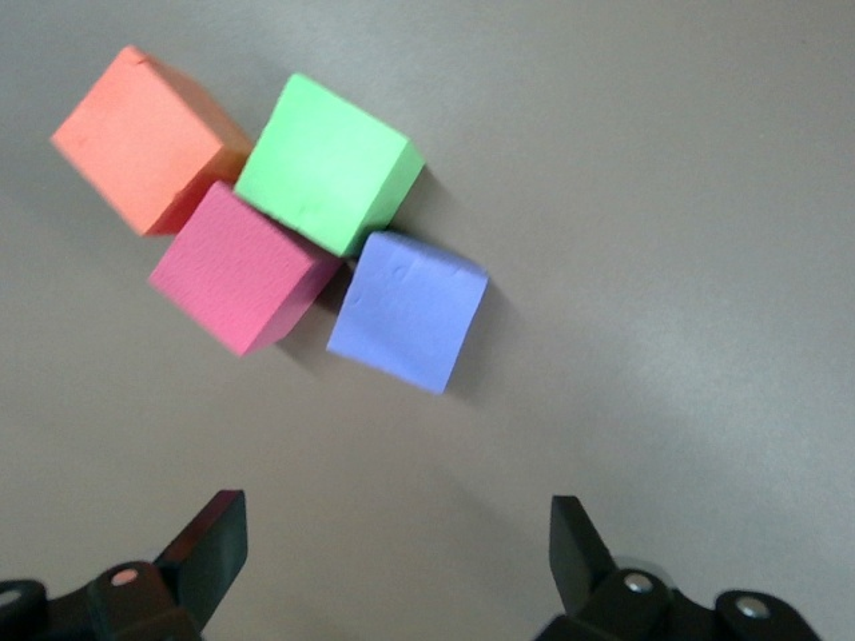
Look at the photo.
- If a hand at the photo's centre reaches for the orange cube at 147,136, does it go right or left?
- left
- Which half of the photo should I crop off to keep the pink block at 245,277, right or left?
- right
